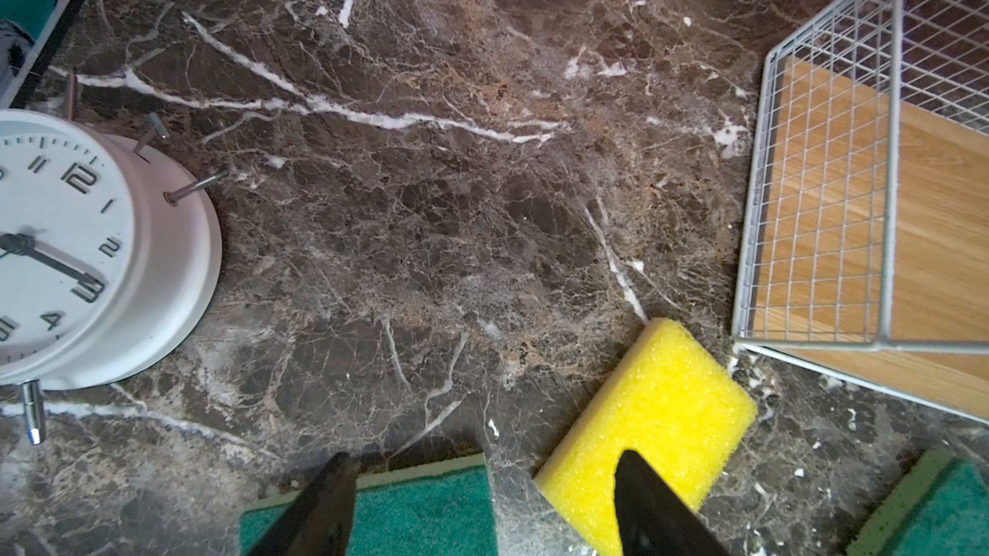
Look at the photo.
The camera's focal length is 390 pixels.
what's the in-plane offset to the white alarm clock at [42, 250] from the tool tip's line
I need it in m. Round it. Left: 0.18m and up: 0.01m.
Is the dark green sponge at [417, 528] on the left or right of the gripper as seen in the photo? Left.
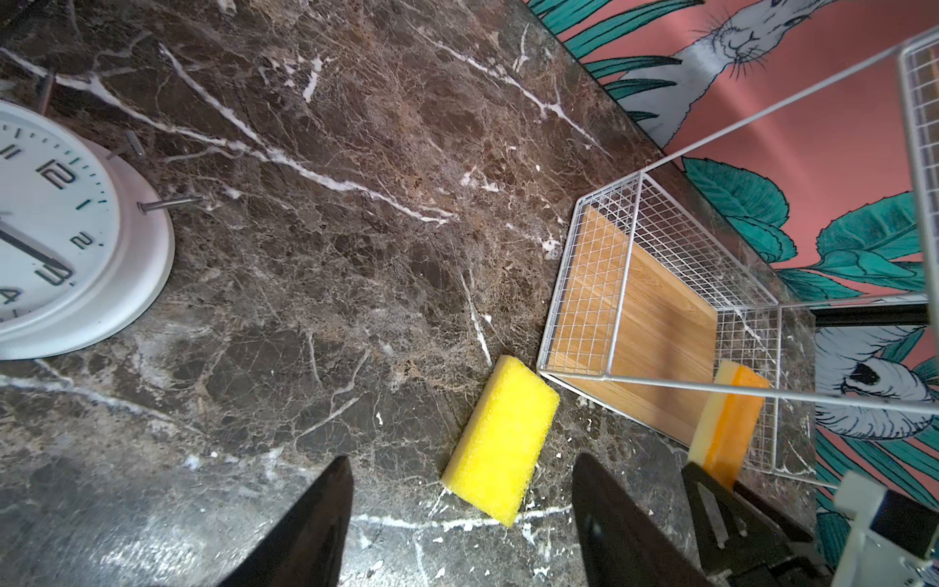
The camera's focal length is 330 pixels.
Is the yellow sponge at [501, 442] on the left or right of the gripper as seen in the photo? Right.
